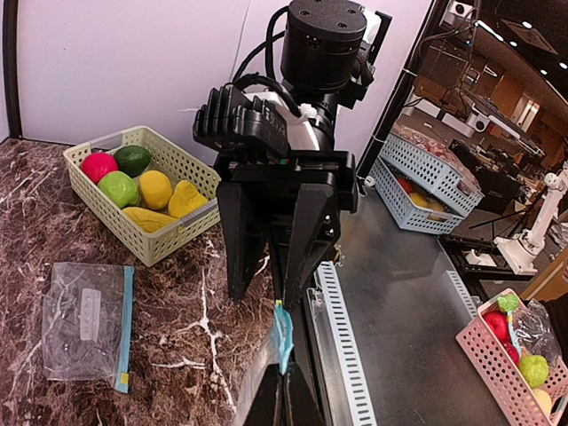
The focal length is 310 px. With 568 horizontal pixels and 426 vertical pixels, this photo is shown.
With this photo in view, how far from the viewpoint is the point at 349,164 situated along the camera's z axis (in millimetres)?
190

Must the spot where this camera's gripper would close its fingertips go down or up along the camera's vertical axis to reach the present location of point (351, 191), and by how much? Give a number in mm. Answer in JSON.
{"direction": "up", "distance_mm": 70}

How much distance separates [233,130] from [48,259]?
1.481ft

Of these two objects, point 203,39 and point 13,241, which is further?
point 203,39

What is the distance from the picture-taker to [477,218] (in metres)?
2.698

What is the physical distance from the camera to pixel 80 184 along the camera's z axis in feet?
1.564

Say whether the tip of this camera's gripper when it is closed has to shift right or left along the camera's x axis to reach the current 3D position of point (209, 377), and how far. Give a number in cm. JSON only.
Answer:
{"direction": "left", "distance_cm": 8.8}

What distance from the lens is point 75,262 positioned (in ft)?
1.340

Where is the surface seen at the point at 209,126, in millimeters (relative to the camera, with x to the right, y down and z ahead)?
(-29, -39, 129)

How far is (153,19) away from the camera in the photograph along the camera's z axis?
1.780 feet

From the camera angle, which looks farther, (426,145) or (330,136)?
(426,145)

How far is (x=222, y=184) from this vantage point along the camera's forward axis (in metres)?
0.205

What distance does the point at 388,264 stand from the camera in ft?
2.053

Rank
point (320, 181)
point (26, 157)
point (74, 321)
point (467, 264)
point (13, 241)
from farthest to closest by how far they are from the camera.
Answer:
1. point (467, 264)
2. point (26, 157)
3. point (13, 241)
4. point (74, 321)
5. point (320, 181)

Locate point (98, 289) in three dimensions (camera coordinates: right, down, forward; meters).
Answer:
(-0.259, 0.110, 0.384)

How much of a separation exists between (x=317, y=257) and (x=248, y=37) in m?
0.579

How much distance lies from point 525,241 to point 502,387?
0.545 metres

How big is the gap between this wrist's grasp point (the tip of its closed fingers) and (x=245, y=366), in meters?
0.326

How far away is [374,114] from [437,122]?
0.178 metres

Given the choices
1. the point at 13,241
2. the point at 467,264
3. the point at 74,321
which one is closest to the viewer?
the point at 74,321

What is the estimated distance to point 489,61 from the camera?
3.948 m

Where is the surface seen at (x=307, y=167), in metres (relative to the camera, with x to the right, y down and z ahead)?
(0.020, -0.031, 0.196)

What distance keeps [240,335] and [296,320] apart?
0.095 m

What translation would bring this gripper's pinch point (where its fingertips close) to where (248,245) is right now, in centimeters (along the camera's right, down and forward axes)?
(-2.2, -3.2, 12.0)

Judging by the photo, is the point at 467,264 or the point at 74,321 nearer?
the point at 74,321

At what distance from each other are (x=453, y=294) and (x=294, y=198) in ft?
1.950

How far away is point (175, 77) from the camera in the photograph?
2.100ft
